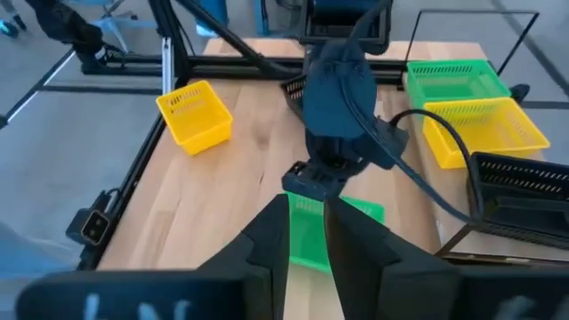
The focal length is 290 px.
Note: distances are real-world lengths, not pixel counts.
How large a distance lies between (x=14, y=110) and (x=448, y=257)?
2813mm

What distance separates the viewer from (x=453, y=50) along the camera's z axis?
2.517 ft

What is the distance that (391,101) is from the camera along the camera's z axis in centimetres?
65.4

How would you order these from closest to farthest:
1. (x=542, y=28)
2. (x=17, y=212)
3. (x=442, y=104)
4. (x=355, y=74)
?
(x=355, y=74)
(x=442, y=104)
(x=17, y=212)
(x=542, y=28)

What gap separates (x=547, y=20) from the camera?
7.932 ft

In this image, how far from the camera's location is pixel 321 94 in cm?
24.4

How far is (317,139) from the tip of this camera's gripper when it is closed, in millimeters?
189

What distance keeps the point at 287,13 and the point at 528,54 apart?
1923mm

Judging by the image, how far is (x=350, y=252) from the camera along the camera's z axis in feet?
0.27

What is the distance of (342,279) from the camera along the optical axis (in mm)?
89

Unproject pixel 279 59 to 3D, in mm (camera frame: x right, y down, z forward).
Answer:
(-8, -255, 748)

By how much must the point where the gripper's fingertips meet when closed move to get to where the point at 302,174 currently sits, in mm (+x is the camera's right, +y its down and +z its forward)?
(11, 0, 207)

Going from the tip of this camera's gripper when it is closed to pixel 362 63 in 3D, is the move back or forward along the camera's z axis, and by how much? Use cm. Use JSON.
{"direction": "forward", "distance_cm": 12.5}

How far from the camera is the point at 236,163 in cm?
56.8

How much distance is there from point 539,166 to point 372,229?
1.550 feet

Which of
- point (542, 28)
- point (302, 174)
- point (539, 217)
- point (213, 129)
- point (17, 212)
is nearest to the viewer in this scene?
point (302, 174)

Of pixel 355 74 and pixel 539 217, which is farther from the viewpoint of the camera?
pixel 539 217

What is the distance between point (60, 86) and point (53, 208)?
1.21 m

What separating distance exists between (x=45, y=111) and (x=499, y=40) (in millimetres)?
3422

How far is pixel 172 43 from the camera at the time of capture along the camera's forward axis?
0.68 meters

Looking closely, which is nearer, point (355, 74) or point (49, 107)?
point (355, 74)

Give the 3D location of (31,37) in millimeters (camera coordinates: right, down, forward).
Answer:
(-2442, -1164, 2776)

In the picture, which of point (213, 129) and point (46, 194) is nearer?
point (213, 129)

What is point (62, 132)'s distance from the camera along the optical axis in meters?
1.93

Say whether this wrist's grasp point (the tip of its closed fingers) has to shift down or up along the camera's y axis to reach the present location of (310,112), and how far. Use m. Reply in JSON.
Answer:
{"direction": "up", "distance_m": 0.058}

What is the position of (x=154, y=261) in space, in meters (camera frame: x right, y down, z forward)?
(-0.202, 0.164, 0.451)

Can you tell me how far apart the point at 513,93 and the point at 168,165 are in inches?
29.29
